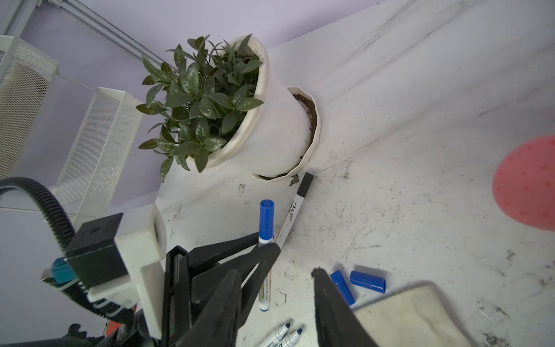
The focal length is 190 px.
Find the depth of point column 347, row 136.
Around 279 millimeters

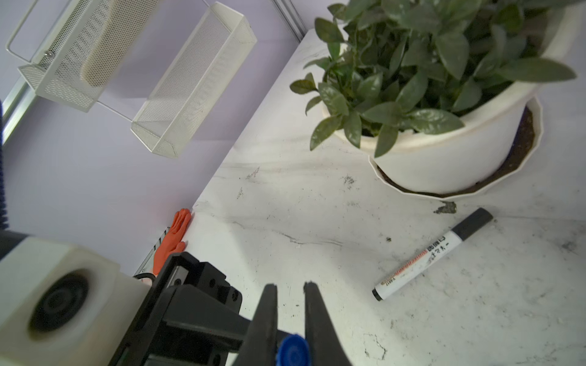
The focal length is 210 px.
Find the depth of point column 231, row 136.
Around 657 millimeters

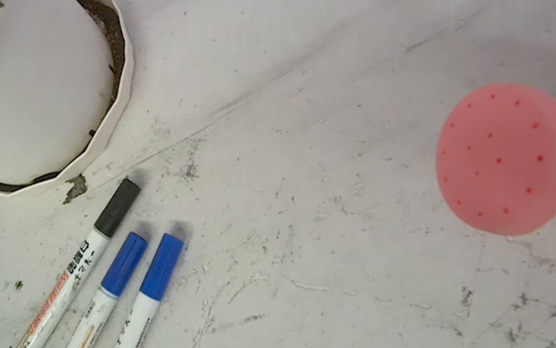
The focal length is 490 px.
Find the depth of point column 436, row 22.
Around 296 millimeters

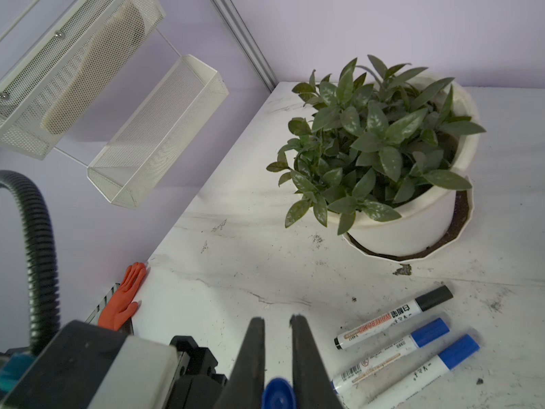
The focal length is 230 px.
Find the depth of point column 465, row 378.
Around 214 millimeters

